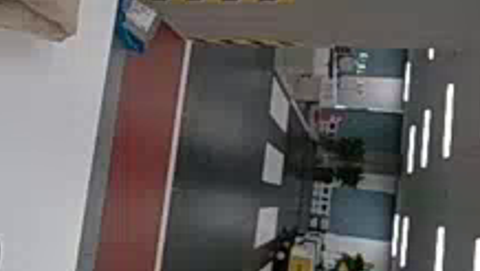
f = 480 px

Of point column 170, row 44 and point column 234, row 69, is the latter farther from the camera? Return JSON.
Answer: {"result": true}
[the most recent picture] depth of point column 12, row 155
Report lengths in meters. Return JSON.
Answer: {"result_m": 0.45}
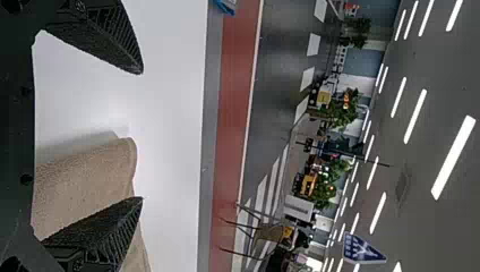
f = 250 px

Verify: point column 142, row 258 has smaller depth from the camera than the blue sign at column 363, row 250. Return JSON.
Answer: {"result": true}
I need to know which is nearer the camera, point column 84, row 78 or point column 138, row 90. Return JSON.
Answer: {"result": "point column 84, row 78"}
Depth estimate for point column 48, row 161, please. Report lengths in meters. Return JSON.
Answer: {"result_m": 0.28}
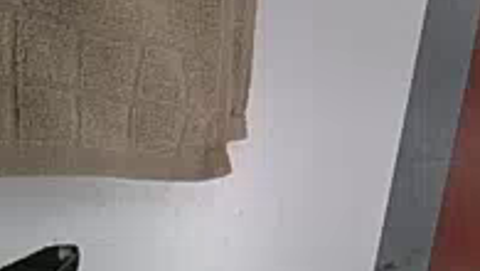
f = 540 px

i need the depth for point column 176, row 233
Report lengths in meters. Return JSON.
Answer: {"result_m": 0.33}
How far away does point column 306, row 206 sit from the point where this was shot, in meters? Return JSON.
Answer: {"result_m": 0.40}
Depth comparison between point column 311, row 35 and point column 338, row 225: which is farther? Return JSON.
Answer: {"result": "point column 338, row 225"}
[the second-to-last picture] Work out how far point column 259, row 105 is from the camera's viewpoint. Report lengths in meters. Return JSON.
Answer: {"result_m": 3.74}
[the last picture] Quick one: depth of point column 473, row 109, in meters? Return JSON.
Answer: {"result_m": 2.19}
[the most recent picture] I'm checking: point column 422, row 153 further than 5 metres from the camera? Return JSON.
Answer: {"result": false}
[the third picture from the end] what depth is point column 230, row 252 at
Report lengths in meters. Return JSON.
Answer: {"result_m": 5.39}
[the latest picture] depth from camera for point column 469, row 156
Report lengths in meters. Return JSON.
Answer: {"result_m": 2.25}
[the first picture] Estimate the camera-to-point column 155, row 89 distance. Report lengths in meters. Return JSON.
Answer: {"result_m": 2.85}
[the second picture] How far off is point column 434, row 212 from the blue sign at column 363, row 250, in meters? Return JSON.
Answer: {"result_m": 1.52}
